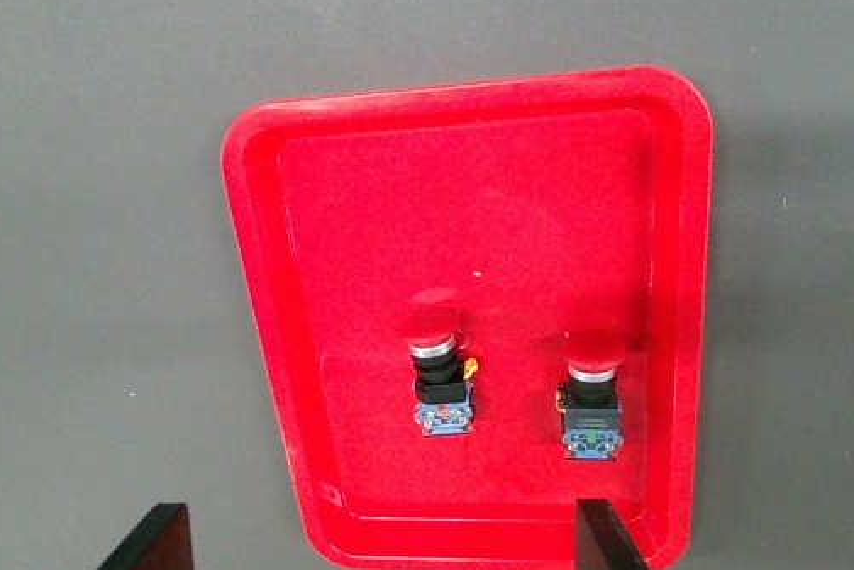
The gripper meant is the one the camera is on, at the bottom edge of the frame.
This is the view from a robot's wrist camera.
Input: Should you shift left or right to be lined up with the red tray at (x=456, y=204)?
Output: Right
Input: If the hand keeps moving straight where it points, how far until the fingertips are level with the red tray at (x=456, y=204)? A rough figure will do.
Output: 24 cm
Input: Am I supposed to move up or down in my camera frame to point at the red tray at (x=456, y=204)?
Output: Up
